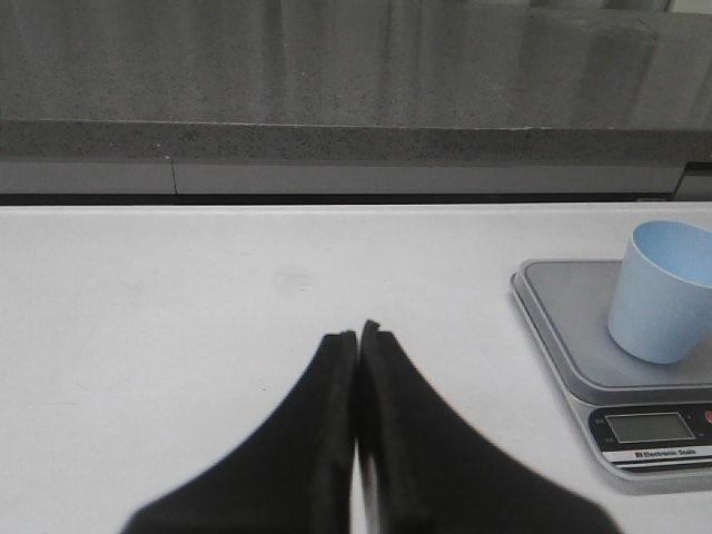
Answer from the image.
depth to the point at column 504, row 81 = 67cm
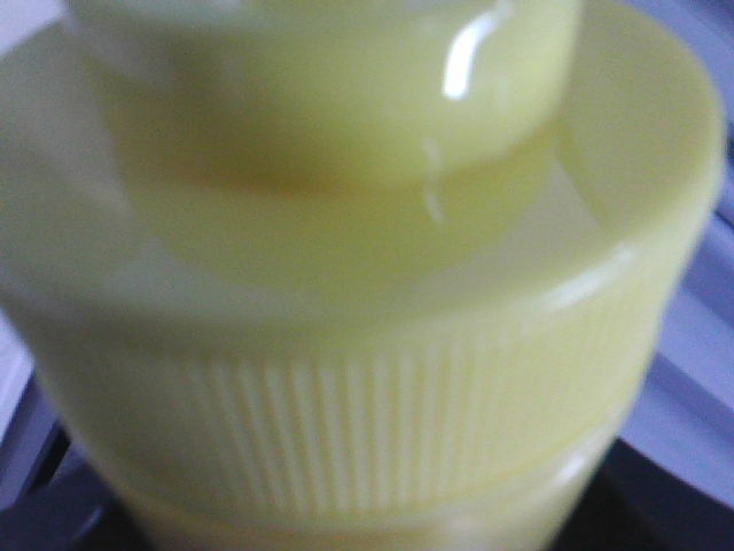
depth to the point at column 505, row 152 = 17cm
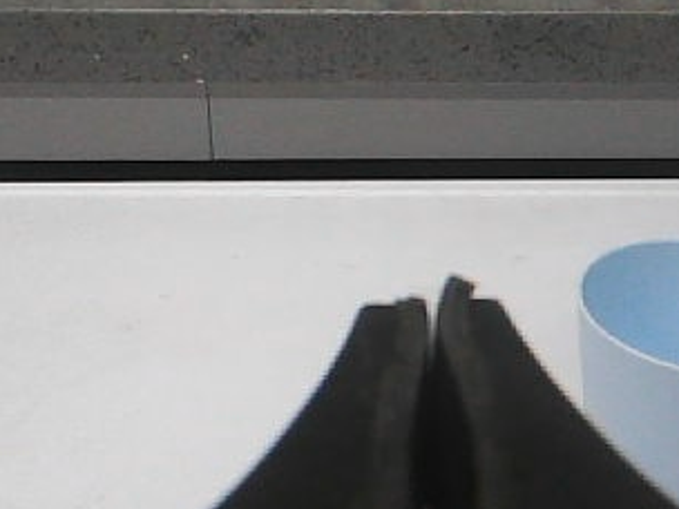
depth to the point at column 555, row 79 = 54cm
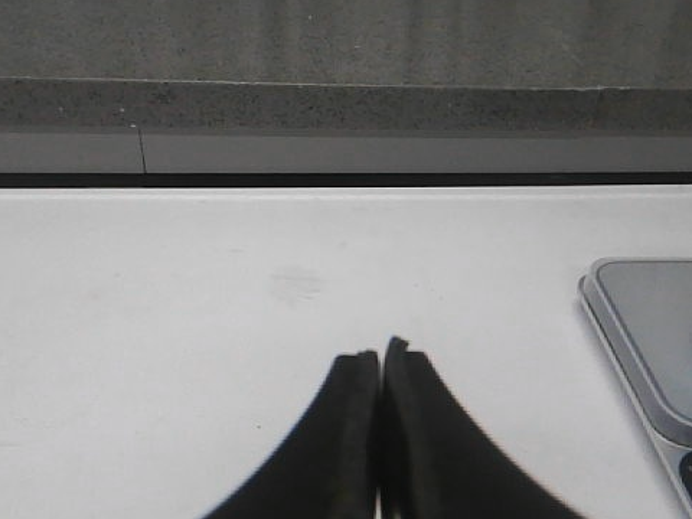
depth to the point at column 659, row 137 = 59cm
